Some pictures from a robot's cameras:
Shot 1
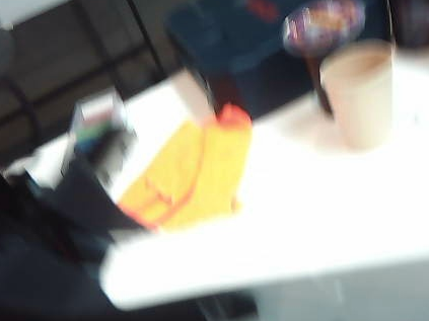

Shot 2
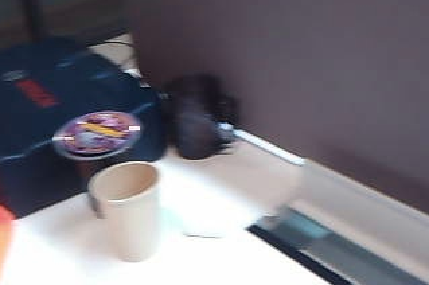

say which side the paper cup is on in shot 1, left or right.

Right

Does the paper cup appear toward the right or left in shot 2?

Left

